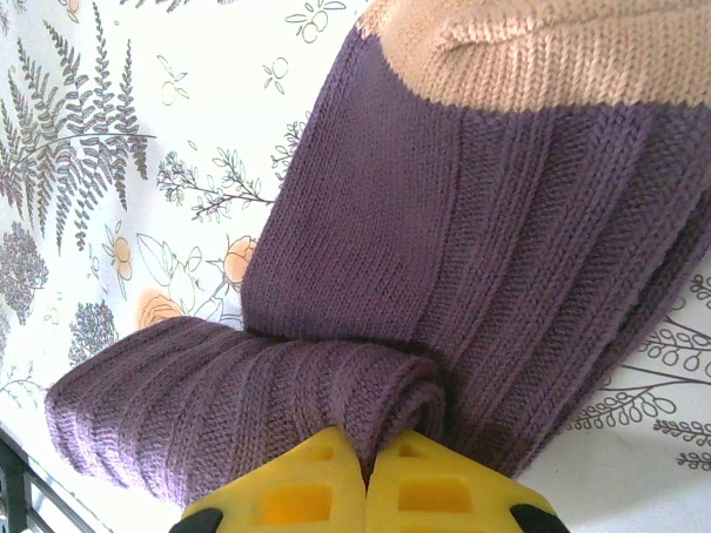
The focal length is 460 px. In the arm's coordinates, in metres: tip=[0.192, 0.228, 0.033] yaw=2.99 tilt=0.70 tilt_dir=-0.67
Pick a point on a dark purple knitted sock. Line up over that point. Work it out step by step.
Dark purple knitted sock: at (189, 403)
Where the gripper would land: (421, 414)
Gap right in the picture ≈ -0.035 m
Gap up in the picture ≈ 0.009 m
Picture right, in the arm's axes = (cos(yaw), sin(yaw)) = (cos(2.99), sin(2.99)) = (-0.989, 0.151)
Picture up, in the arm's axes = (-sin(yaw), cos(yaw)) = (-0.151, -0.989)
Move = gap right × picture right + gap up × picture up = -0.035 × (-0.989, 0.151) + 0.009 × (-0.151, -0.989) = (0.033, -0.014) m
New position = tip + move = (0.192, 0.228) + (0.033, -0.014) = (0.225, 0.214) m
Distance to move = √(0.033² + (-0.014)²) = 0.036 m
Lined up before the move (within 0.02 m)? 0.036 ≥ 0.02, so no
